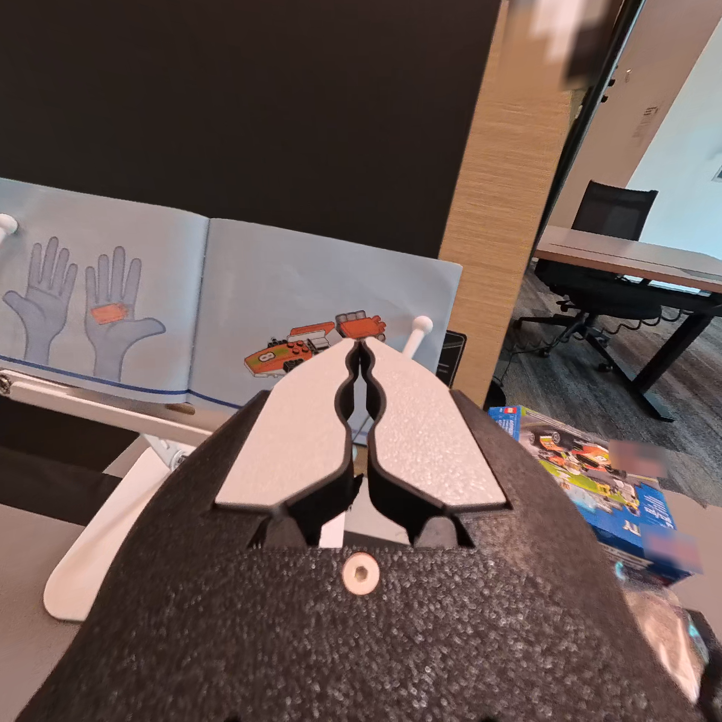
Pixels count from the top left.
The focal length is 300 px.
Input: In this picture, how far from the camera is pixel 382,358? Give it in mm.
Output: 112
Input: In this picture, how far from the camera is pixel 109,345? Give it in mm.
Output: 167
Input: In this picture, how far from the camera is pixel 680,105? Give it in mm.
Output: 3036
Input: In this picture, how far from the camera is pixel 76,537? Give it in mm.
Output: 266
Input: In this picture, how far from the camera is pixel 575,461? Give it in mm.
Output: 346
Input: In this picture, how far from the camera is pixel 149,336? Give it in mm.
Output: 164
